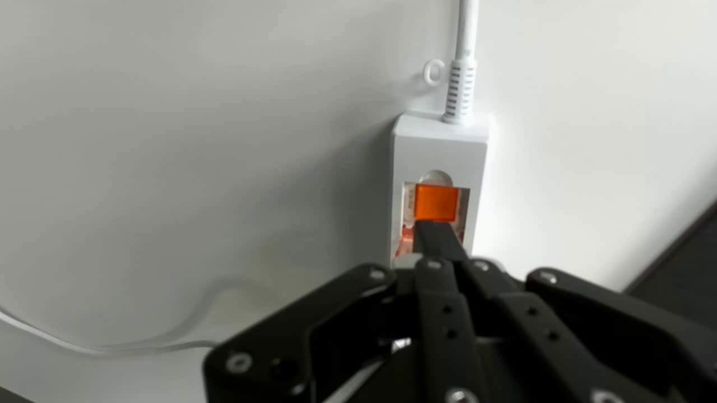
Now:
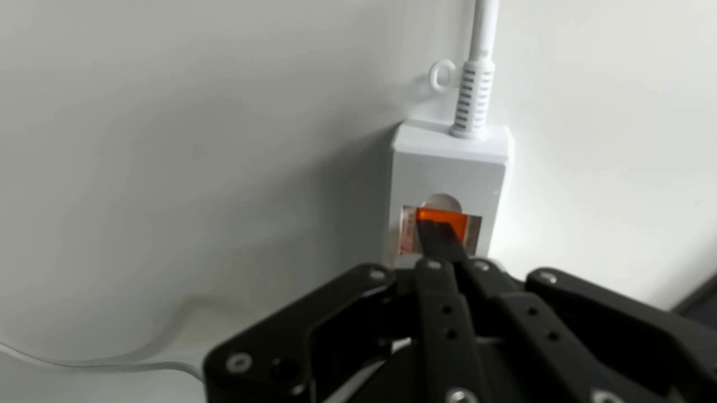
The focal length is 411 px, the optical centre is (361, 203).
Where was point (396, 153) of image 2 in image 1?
[397, 137]
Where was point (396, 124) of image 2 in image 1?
[397, 115]
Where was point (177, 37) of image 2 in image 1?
[208, 47]
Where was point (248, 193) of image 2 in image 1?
[269, 182]
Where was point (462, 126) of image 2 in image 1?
[452, 114]
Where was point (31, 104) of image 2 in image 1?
[80, 110]
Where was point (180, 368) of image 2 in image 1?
[208, 347]
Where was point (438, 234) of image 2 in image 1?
on the gripper
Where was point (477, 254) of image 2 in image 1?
[468, 225]
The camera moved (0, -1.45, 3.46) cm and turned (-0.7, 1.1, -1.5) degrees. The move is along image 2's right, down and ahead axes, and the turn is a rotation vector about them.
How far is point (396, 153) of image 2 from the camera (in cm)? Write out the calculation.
Match in image 1: (397, 137)
Lens distortion: small
Corrected for the turn = (397, 137) rotated by (0.7, -1.1, 1.5) degrees = (391, 133)
Shift in y = 133 − 153 = -20 px
Pixels from centre = 133 − 203 = -70 px
Depth = (focal length × move down − pixels from centre × move ahead) ÷ shift = (411 × (-1.45) − (-70) × 3.46) ÷ (-20) = (-595.95 − (-242.2)) ÷ (-20) = -353.75 ÷ (-20) = 17.7 cm
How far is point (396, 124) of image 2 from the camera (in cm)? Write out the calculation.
Match in image 1: (397, 115)
Lens distortion: small
Corrected for the turn = (397, 115) rotated by (0.7, -1.1, 1.5) degrees = (392, 111)
Shift in y = 111 − 124 = -13 px
Pixels from centre = 111 − 203 = -92 px
Depth = (focal length × move down − pixels from centre × move ahead) ÷ shift = (411 × (-1.45) − (-92) × 3.46) ÷ (-13) = (-595.95 − (-318.32)) ÷ (-13) = -277.63 ÷ (-13) = 21.4 cm
